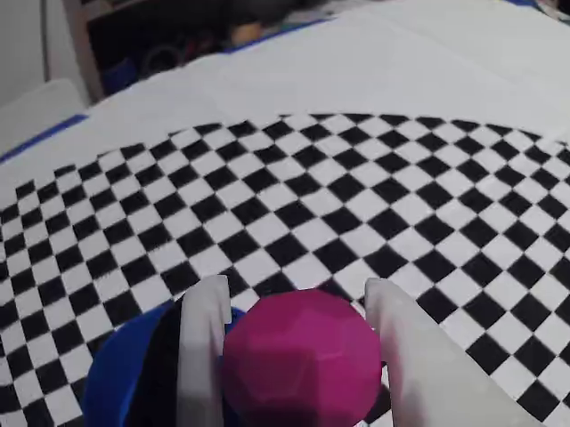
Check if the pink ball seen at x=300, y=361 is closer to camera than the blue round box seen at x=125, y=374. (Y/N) Y
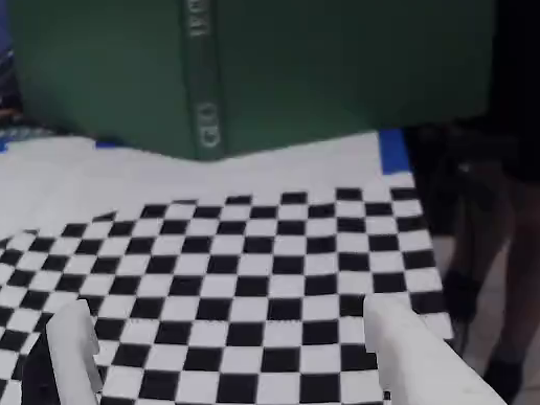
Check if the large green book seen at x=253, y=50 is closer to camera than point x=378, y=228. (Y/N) N
